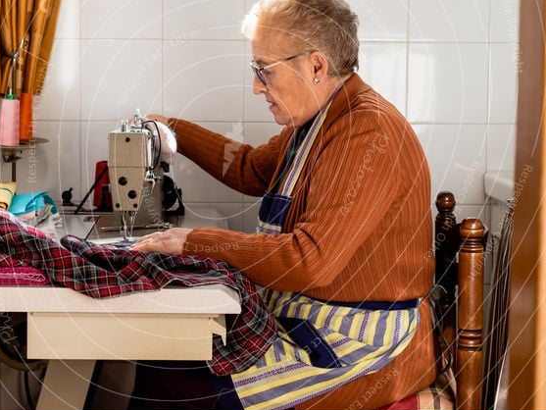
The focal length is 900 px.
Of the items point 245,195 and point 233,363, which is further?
point 245,195

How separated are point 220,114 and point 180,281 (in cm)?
107

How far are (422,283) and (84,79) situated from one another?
1168 mm

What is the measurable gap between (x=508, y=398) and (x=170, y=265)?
0.57 m

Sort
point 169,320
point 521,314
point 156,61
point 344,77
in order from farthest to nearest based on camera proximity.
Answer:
point 156,61
point 344,77
point 169,320
point 521,314

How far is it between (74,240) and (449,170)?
1.30 meters

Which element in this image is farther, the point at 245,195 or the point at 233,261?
the point at 245,195

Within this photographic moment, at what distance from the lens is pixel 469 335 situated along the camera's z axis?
1.67 m

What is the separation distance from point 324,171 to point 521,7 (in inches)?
18.9

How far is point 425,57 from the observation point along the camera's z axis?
2472mm

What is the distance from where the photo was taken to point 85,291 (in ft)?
4.68

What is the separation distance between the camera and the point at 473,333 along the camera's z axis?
5.49 feet

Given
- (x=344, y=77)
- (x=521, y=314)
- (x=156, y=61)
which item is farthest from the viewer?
(x=156, y=61)

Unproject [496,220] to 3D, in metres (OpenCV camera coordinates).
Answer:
(0.61, 0.04, 2.47)

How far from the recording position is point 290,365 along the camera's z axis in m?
1.61

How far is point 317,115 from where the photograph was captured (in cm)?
176

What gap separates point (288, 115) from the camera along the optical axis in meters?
1.78

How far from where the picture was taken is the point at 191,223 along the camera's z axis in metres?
2.21

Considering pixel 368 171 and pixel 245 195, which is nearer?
pixel 368 171

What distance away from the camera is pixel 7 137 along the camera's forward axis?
2220 mm

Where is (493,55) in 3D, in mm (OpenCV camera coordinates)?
(604, -410, 2479)

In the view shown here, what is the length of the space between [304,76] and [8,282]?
2.22 feet

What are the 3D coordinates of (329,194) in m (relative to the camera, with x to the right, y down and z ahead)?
(0.10, -0.02, 1.56)
